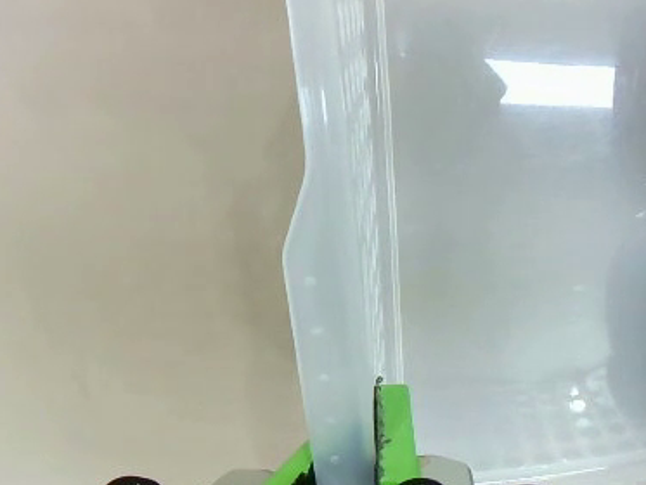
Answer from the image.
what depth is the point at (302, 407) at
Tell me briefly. Along the camera's viewing axis, the point at (302, 407) is 22.7 cm out.
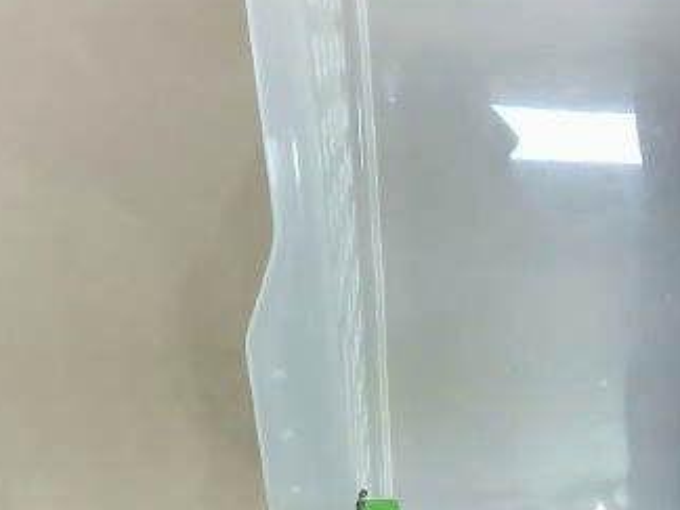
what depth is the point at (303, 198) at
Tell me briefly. Along the camera's viewing axis, the point at (303, 198) is 10.7 cm out.
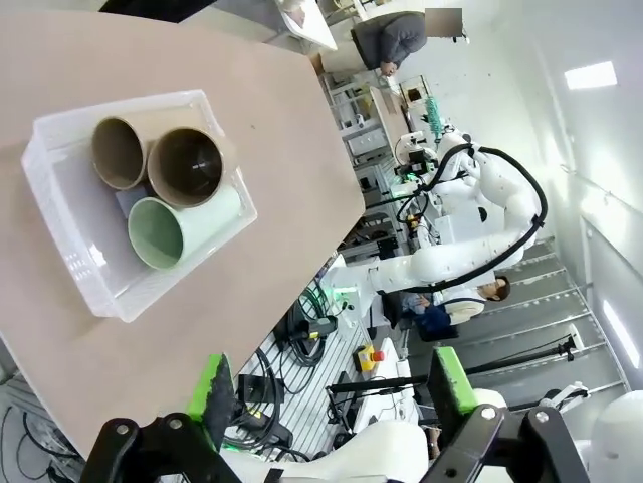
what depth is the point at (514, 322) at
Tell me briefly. Along the camera's viewing axis, the point at (514, 322) is 379.2 cm out.
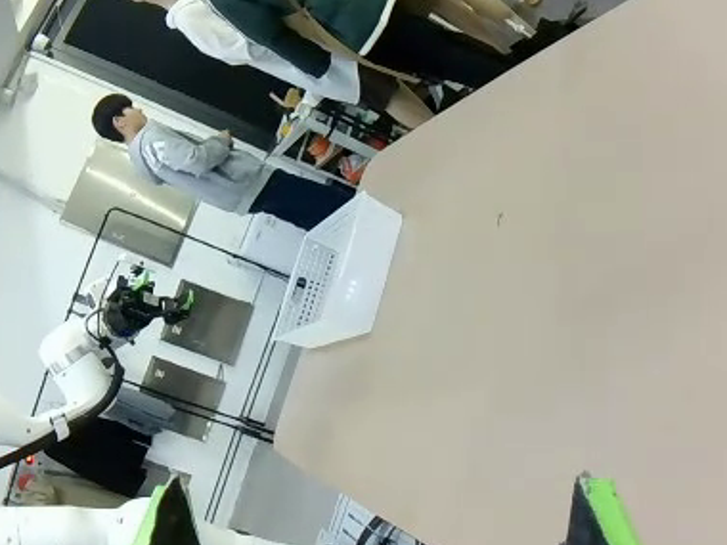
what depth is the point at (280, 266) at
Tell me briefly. Along the camera's viewing axis, the point at (280, 266) is 436.5 cm out.
